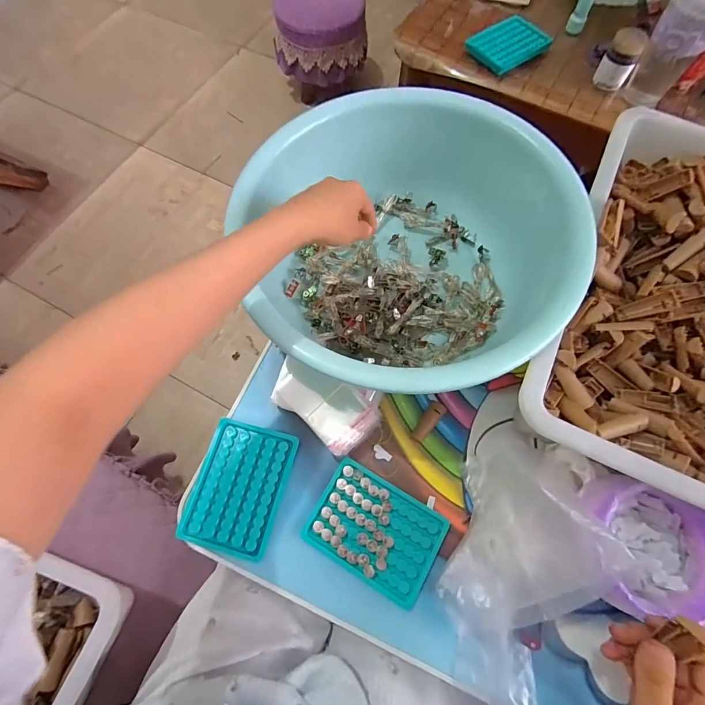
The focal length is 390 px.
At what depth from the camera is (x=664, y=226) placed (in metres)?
0.389

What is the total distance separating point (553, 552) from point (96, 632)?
1.353 ft

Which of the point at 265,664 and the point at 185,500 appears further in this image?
the point at 185,500

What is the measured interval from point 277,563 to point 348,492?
0.099 meters

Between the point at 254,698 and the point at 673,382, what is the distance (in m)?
0.476

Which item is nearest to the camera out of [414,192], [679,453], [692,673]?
[692,673]

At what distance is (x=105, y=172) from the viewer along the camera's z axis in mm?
1332

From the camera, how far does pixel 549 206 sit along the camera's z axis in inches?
16.59

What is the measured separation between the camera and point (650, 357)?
0.403m

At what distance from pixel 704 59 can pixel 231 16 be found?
5.592 feet

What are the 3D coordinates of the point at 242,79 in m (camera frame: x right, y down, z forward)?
(-0.397, -0.990, 1.404)

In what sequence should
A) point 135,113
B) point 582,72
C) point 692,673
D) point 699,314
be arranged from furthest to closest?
point 135,113, point 582,72, point 699,314, point 692,673

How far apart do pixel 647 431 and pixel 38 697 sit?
2.075ft

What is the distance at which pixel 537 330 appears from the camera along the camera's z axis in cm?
34.8

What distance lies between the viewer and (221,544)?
0.403 metres

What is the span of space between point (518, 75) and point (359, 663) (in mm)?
899

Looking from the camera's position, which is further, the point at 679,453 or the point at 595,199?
the point at 595,199

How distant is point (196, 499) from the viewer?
0.420 meters

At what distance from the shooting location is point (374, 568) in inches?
15.47

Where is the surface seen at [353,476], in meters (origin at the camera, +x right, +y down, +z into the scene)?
(0.001, 0.136, 0.425)

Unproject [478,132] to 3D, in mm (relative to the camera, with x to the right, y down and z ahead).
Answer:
(151, -263, 462)

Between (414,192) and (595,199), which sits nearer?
(595,199)

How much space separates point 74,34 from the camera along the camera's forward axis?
4.818 feet
